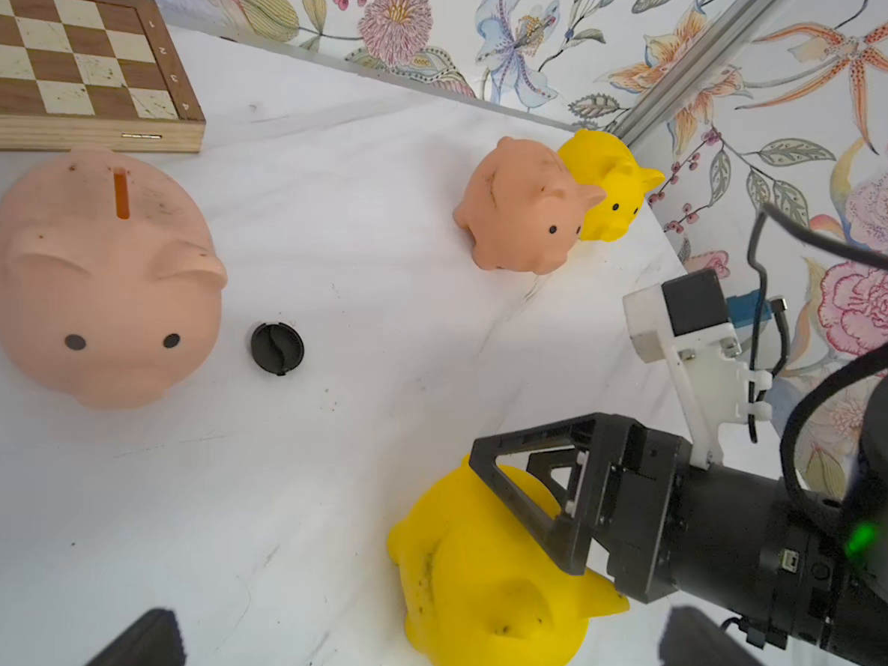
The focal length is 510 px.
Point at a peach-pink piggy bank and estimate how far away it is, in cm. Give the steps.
Pixel: (103, 266)
Edge pixels: (106, 150), (106, 407)
Size in the image = 407 − 150 = 257 px
True size ≈ 11.1 cm
Distance from the camera = focal length × true size / size in the image = 510 × 11.1 / 257 = 22.0 cm
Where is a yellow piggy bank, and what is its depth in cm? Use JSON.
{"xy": [498, 613], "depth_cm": 23.1}
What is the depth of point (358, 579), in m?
0.304
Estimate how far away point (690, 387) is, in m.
0.236
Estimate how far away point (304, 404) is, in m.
0.336
